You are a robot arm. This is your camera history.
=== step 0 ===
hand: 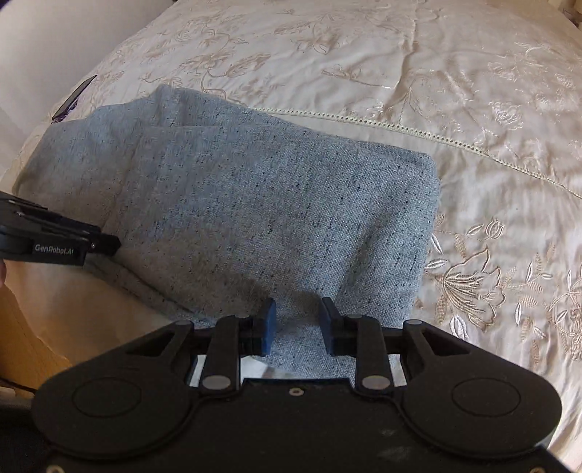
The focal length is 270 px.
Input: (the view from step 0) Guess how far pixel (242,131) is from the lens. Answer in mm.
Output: 191 mm
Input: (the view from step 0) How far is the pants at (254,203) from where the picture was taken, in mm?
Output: 168 mm
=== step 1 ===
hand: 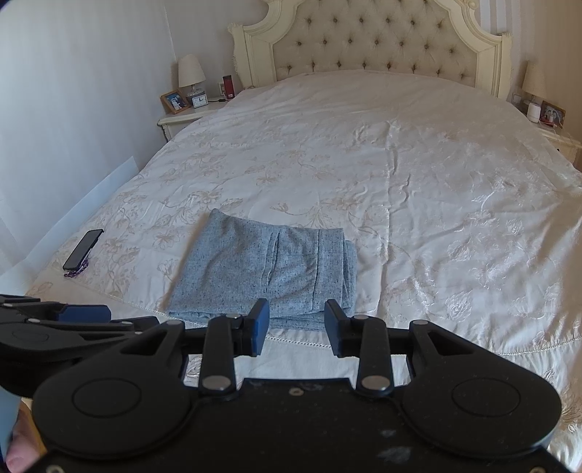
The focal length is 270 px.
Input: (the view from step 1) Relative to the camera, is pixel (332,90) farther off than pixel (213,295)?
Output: yes
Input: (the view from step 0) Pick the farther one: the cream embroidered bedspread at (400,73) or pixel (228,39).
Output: pixel (228,39)
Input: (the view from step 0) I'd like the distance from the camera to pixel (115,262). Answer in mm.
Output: 182 mm
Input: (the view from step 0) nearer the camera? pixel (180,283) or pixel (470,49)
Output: pixel (180,283)
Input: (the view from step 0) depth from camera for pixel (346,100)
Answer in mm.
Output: 247 mm
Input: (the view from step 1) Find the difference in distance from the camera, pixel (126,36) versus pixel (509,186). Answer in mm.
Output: 545 mm
